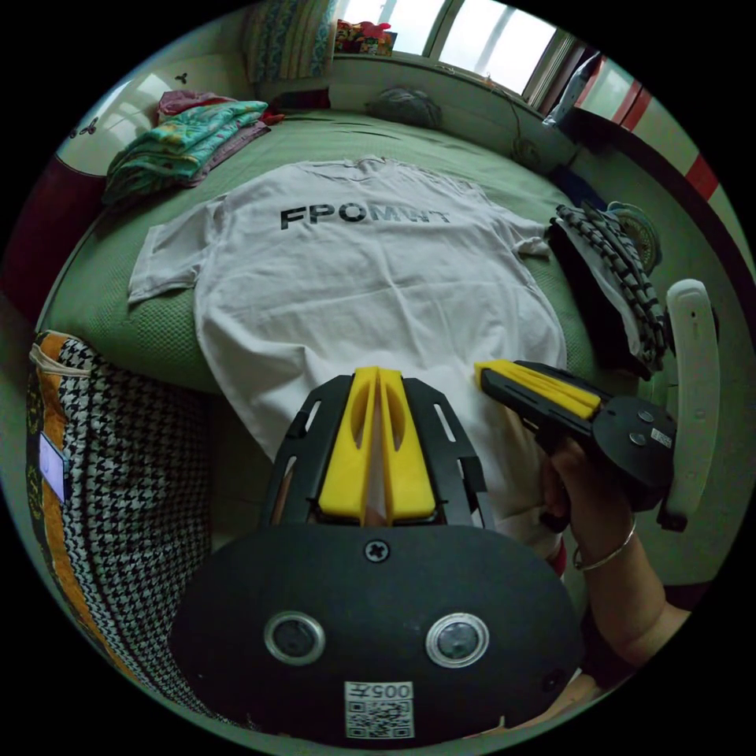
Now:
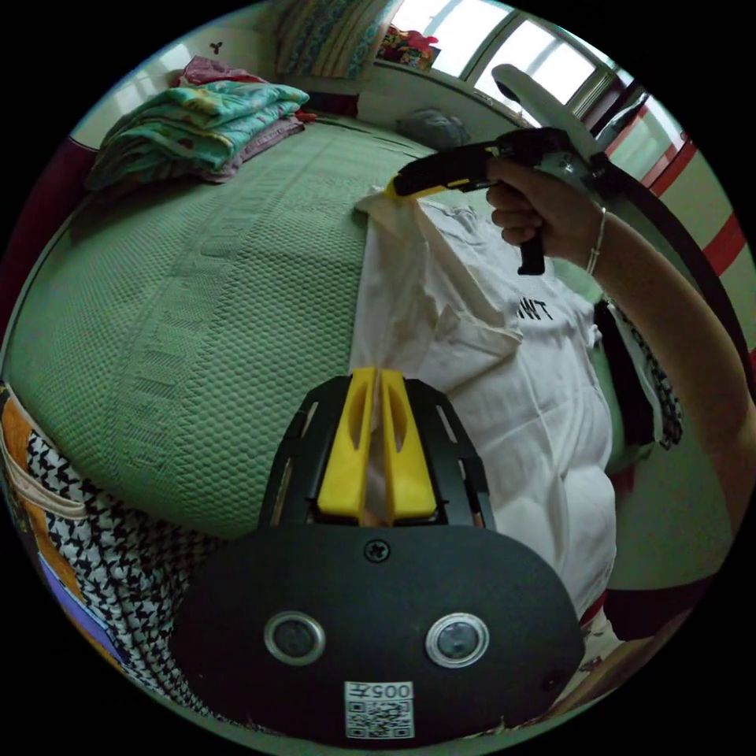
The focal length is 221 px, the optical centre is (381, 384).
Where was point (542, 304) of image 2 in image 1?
[443, 213]
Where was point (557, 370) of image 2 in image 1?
[442, 258]
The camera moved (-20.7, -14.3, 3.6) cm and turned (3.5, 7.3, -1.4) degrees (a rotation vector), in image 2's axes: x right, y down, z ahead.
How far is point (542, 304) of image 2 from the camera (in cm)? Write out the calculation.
Match in image 1: (443, 213)
Lens distortion: too large to triangulate
Depth ≈ 31.1 cm
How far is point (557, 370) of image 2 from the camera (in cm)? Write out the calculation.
Match in image 1: (442, 258)
Lens distortion: too large to triangulate
Depth ≈ 26.7 cm
